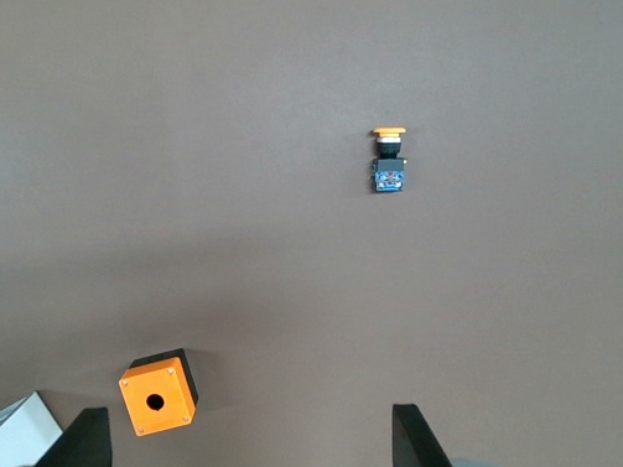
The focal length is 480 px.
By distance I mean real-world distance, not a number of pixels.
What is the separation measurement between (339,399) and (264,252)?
0.23 meters

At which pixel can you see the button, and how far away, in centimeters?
(387, 162), 59.3 centimeters

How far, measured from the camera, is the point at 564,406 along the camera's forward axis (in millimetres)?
681

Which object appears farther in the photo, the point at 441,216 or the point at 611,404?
the point at 611,404

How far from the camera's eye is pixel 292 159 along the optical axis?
0.60 metres

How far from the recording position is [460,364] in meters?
0.66

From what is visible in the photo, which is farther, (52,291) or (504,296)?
(504,296)

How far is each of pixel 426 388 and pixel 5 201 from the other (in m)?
0.61

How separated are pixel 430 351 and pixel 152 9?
0.56 m

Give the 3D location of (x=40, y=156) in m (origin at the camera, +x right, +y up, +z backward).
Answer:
(-0.341, 0.097, -0.581)

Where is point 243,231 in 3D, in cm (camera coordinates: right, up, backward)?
(-8.8, 0.3, -61.3)

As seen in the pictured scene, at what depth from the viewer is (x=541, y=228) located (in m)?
0.64

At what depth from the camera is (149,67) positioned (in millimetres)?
575

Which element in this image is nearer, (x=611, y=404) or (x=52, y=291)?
(x=52, y=291)

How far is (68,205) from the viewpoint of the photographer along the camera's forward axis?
0.59 meters

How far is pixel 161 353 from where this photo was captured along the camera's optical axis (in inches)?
24.73

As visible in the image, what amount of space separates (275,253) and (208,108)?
20.0cm

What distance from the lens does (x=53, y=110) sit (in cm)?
57.4
